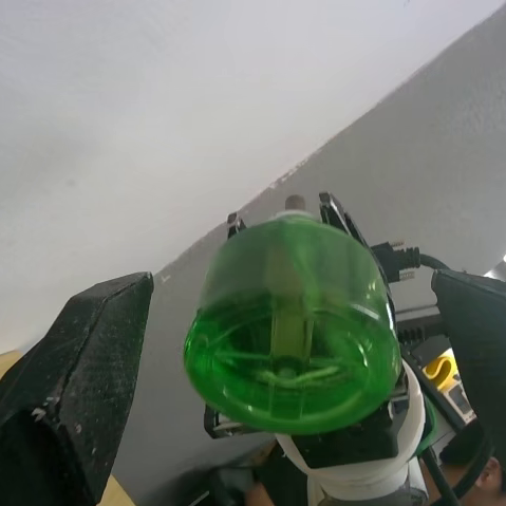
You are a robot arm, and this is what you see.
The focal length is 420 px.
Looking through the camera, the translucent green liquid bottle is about 8.6 centimetres away.
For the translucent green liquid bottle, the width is 4.7 centimetres.
